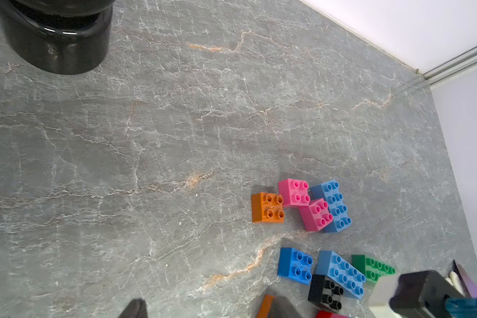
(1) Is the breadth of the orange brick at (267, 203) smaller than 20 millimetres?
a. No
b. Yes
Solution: a
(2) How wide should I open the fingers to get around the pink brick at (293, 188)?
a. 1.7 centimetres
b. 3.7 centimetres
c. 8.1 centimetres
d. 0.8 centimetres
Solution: b
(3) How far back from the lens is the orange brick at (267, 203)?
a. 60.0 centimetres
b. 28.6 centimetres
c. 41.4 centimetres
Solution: b
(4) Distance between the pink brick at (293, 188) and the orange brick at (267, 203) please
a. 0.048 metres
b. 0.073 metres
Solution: a
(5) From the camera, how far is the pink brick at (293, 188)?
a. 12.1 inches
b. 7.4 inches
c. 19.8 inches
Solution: a
